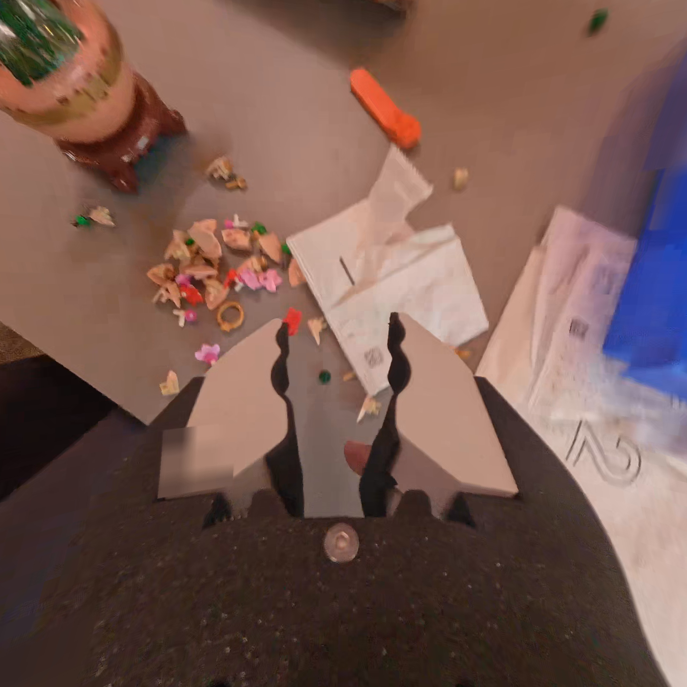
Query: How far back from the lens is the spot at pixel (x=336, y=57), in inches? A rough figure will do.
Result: 9 in
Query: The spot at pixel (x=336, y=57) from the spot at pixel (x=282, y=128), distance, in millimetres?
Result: 72 mm
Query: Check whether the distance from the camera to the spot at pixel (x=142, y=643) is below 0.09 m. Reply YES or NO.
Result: YES
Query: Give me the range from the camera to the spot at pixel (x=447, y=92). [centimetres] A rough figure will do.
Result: 21 cm
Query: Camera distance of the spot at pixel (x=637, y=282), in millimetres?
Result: 167 mm
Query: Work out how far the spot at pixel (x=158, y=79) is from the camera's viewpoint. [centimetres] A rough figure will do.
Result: 23 cm
